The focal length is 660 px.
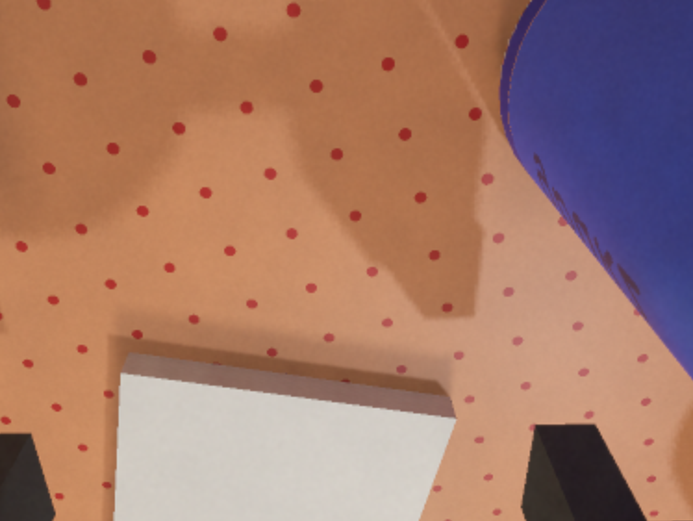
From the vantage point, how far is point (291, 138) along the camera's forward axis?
5.40 inches

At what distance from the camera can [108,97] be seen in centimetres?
13.1

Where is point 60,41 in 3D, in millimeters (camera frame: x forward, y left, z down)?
(126, 55, -42)

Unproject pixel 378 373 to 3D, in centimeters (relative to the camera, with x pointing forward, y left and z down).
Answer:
(16.7, -0.8, 2.9)

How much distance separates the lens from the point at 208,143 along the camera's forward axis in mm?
137

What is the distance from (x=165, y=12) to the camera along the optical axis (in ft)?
0.41

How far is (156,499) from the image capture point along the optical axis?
0.566 ft

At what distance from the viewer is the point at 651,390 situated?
0.17m

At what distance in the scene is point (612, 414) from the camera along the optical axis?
0.578 feet

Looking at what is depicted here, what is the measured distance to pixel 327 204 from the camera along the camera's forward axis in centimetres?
14.4
